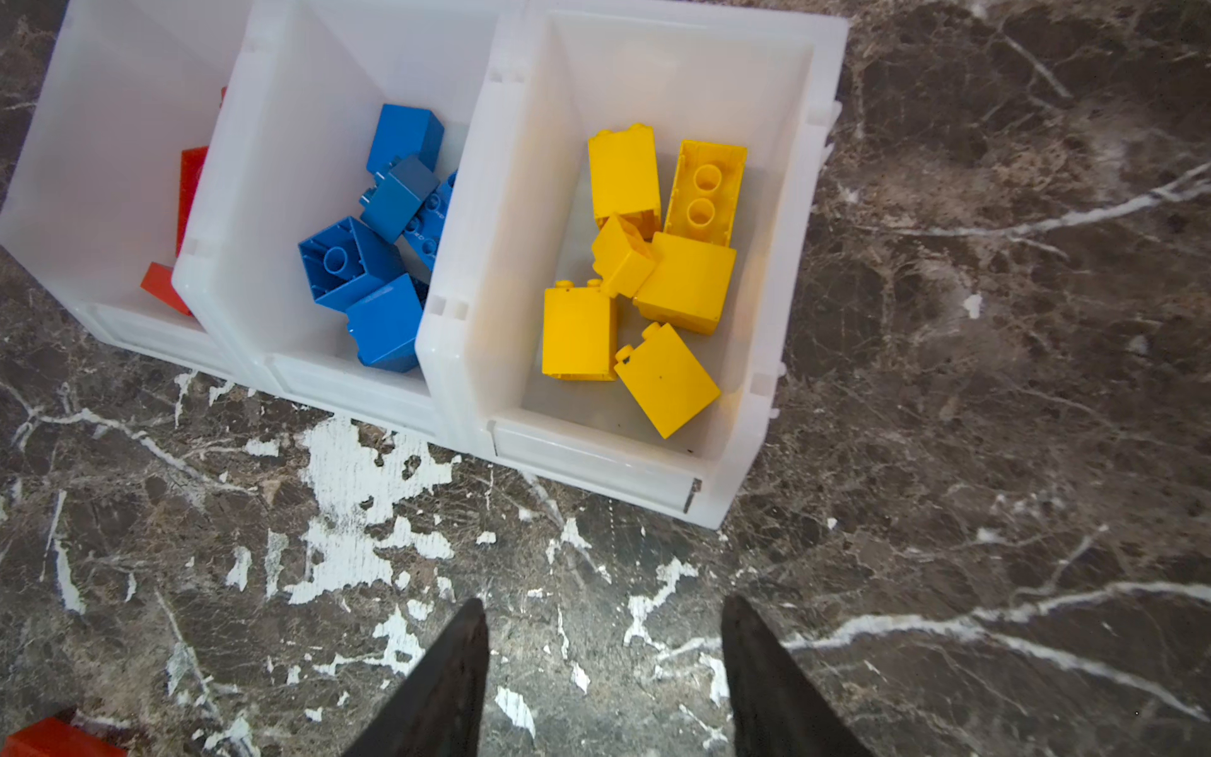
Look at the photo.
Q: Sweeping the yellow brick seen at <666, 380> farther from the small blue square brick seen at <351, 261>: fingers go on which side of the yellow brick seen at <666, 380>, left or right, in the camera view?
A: left
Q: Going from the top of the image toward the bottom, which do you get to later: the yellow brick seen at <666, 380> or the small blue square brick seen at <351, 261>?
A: the yellow brick
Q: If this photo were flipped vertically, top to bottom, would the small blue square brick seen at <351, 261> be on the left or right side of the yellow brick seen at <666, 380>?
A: left
